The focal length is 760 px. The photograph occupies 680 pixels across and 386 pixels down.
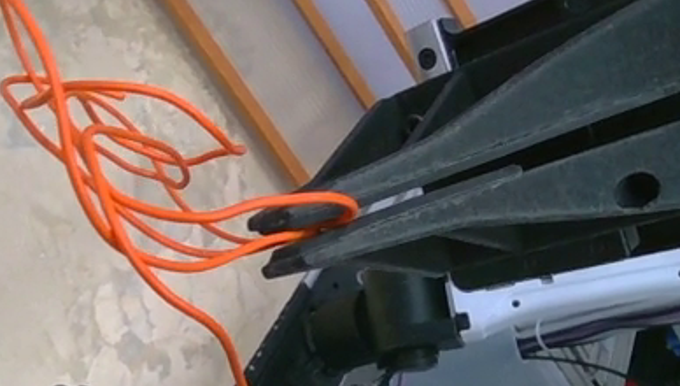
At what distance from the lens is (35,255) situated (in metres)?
0.487

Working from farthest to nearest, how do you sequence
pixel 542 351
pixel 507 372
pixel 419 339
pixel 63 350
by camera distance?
pixel 542 351
pixel 507 372
pixel 419 339
pixel 63 350

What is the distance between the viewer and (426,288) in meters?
0.565

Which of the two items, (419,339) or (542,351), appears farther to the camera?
(542,351)

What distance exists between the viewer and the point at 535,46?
19.8 cm

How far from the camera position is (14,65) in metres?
0.527

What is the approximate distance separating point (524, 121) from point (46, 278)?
1.327ft

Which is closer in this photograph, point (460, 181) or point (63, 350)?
point (460, 181)

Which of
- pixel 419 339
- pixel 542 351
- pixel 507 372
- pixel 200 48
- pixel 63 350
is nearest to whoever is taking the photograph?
pixel 63 350

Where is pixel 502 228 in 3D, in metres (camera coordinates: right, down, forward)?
(0.038, 0.009, 0.185)

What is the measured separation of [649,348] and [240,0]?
1.041m

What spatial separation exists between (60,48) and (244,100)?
0.170 metres

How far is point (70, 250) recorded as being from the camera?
50.9 cm

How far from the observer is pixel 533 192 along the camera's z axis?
0.167 metres

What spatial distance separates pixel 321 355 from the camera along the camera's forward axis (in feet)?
2.084

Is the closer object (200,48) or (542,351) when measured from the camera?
(200,48)

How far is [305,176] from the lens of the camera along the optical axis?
0.707 m

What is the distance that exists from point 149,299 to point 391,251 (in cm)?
39.4

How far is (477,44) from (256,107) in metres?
0.477

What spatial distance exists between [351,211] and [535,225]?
55 mm

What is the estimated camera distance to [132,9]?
63.6 centimetres

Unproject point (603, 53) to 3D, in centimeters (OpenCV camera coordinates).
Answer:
(5.5, -2.9, 16.9)

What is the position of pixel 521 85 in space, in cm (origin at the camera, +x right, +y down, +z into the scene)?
(3.8, -2.2, 16.9)
